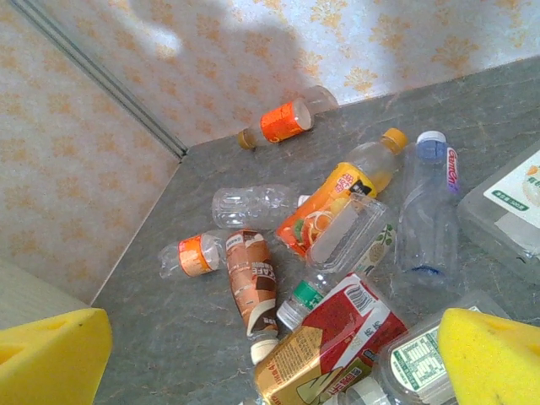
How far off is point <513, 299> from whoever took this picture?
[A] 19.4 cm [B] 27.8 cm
B

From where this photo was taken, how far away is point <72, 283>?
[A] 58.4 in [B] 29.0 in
B

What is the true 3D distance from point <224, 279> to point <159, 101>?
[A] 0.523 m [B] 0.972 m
A

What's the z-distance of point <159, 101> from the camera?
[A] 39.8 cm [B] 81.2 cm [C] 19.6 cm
B

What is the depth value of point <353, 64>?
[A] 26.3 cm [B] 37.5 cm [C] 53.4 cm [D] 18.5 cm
C

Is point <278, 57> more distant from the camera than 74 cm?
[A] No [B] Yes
A

